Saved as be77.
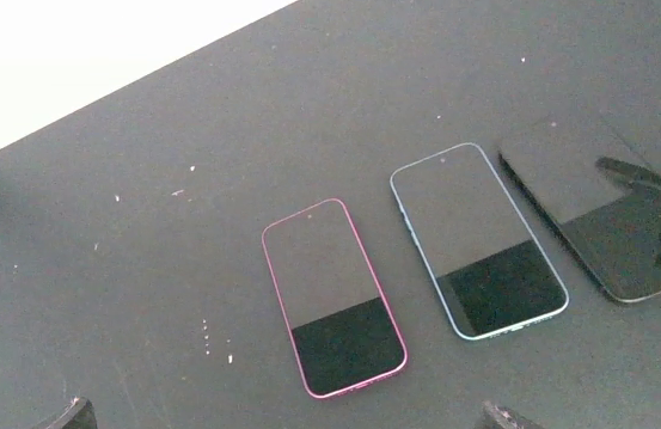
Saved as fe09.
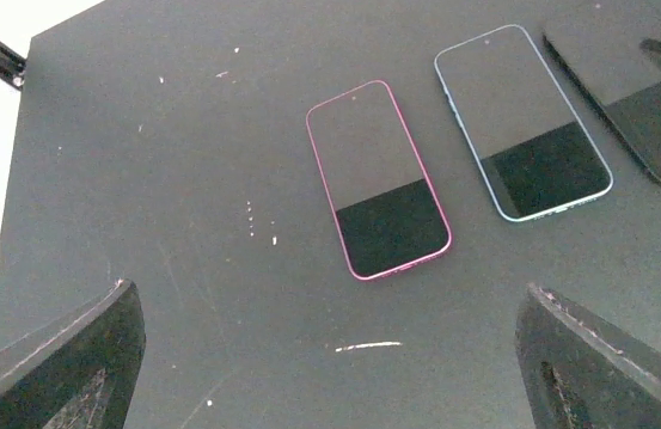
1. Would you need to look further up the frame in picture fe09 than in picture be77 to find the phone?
yes
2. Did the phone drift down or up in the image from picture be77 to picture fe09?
up
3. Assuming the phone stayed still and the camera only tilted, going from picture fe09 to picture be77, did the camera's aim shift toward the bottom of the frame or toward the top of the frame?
toward the top of the frame
